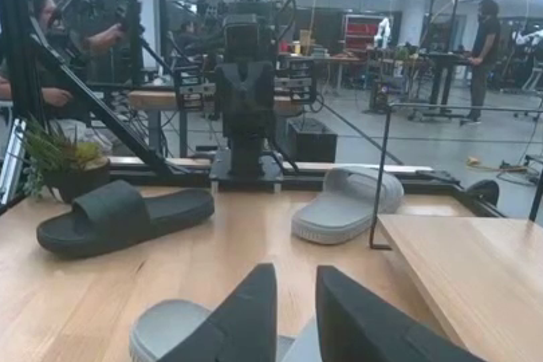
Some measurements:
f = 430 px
the black slide offset left or right (millimetres; use signs: + is right): -177
TCP to the black slide along tool axis (millimetres): 377
